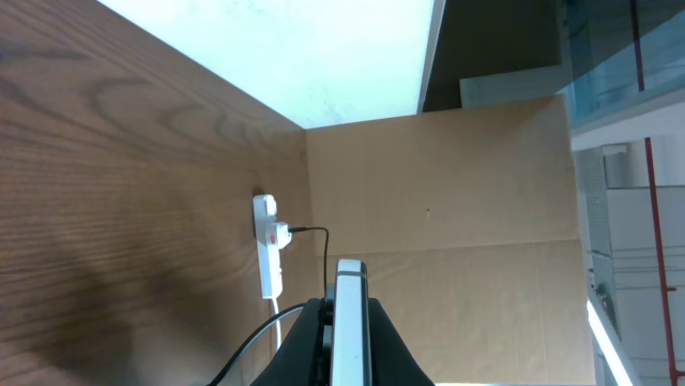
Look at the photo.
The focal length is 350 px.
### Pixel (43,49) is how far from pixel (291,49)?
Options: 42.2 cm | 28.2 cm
28.2 cm

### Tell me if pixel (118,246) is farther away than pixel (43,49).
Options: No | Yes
Yes

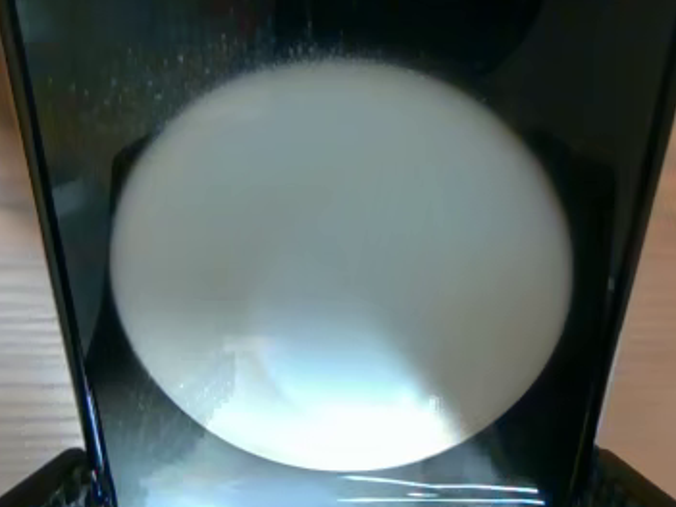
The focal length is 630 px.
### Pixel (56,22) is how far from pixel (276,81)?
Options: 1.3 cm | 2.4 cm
2.4 cm

